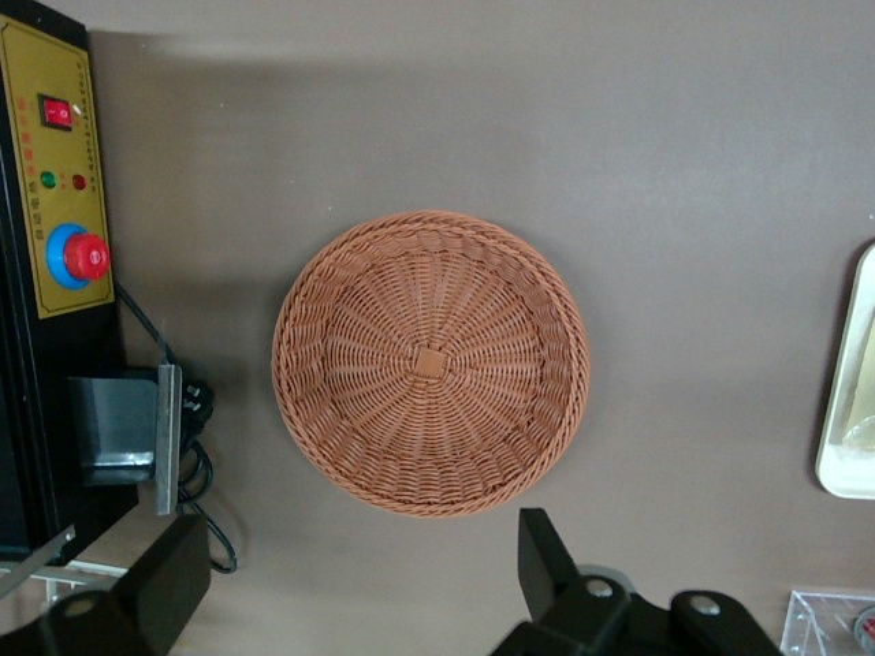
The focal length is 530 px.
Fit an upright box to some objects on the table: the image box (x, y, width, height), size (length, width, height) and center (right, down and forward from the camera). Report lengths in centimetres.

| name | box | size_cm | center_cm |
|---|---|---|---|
| round wicker basket | [272, 210, 317, 307] | [28.3, 28.2, 5.8] | [-0.7, 3.7, 51.5] |

